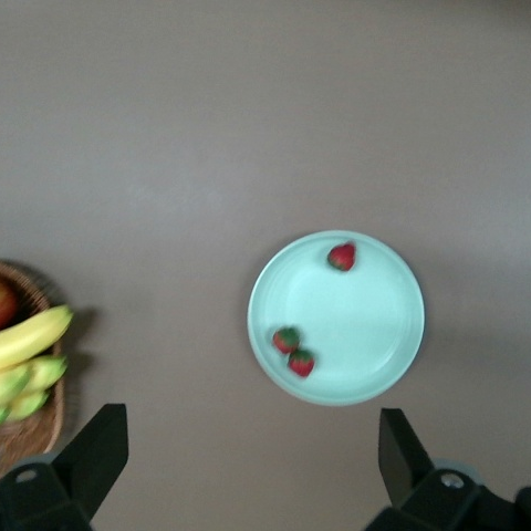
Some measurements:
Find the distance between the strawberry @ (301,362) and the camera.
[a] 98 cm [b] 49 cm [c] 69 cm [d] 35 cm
b
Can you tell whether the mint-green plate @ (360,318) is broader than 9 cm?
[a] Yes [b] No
a
